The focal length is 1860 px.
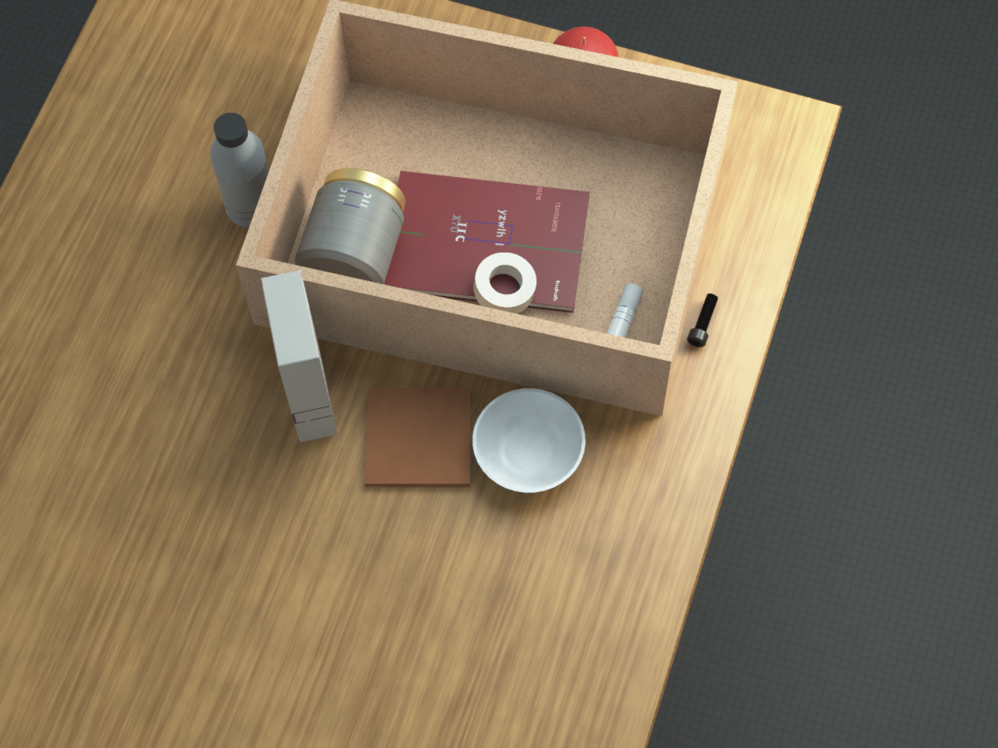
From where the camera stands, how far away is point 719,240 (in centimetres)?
181.2

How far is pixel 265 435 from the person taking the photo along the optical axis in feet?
5.681

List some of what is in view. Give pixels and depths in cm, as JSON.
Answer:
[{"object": "tile", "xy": [418, 437], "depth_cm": 172.0}, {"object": "bottle", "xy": [238, 167], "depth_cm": 172.8}]

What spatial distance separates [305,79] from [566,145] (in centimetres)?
27.5

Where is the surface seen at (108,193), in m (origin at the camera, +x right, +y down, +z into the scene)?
(-0.388, -0.180, 1.843)

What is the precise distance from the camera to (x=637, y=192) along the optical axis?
1.832 m

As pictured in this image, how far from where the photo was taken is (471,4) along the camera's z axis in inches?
108.81

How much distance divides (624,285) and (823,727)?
0.785 meters

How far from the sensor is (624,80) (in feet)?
5.800

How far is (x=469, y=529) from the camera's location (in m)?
1.690

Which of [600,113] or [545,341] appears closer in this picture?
[545,341]

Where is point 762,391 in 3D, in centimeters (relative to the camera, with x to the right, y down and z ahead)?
(35.3, 2.3, 249.3)

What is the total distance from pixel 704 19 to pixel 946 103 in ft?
1.225

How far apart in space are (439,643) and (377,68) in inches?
23.20

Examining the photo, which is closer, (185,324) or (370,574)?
(370,574)

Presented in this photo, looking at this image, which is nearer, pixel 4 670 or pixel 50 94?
pixel 4 670

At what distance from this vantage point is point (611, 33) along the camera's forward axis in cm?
273.8

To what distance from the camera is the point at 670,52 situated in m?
2.723
